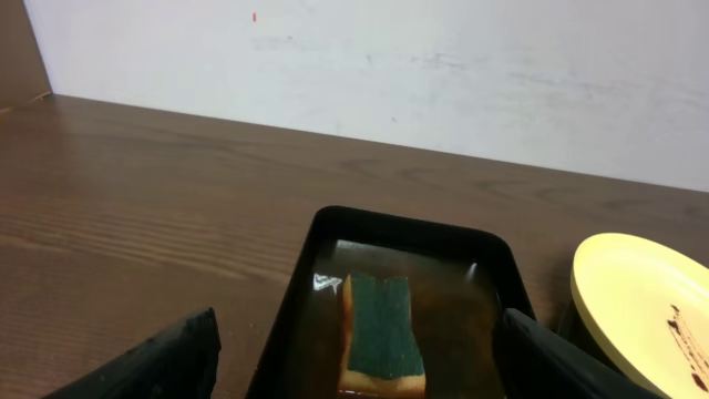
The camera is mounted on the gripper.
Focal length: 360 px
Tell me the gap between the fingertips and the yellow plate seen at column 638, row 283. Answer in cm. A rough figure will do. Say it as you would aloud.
thirty-seven centimetres

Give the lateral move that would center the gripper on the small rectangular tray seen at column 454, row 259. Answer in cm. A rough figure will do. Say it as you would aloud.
right: ten centimetres

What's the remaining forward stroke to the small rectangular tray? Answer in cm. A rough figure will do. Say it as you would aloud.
twenty-three centimetres

